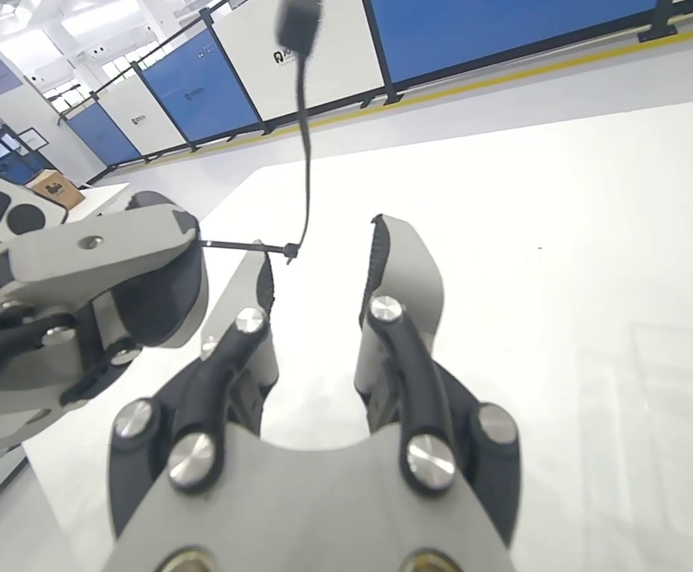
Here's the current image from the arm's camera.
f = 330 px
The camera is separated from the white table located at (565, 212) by 29.1 centimeters.
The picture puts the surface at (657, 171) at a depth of 28.1 centimeters.
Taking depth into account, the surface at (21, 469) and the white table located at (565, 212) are 201.5 centimeters apart.
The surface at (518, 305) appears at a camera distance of 25.5 centimeters.
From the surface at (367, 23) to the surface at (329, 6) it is 28.1 centimeters.
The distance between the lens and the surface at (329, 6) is 185.5 centimeters.
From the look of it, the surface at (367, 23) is 187.0 centimeters from the camera.
